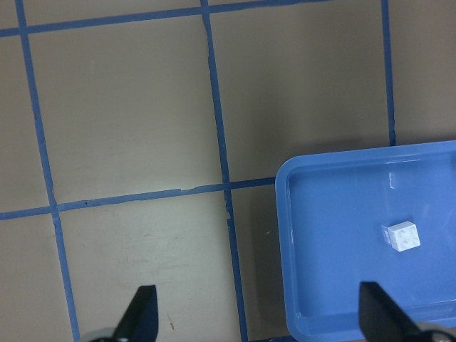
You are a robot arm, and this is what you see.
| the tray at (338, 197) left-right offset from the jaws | right 139 millimeters |
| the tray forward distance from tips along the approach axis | 312 millimeters |
